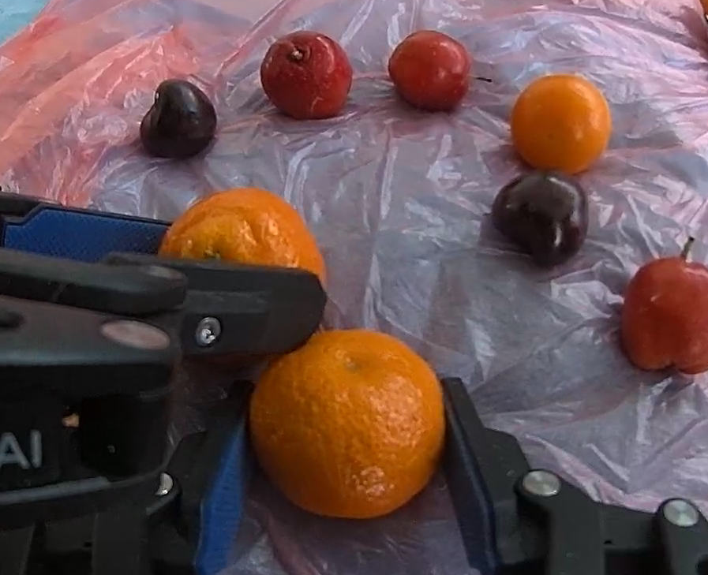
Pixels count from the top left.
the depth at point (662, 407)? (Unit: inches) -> Its depth is about 4.3 inches.
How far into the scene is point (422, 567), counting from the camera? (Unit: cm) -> Roughly 9.3 centimeters from the viewpoint.
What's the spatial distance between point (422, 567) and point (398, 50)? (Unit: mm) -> About 177 millimeters.
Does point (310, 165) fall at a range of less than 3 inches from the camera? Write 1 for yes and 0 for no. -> 0
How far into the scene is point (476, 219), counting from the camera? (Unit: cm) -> Approximately 14.7 centimeters.
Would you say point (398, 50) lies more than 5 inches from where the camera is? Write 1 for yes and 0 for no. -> 1
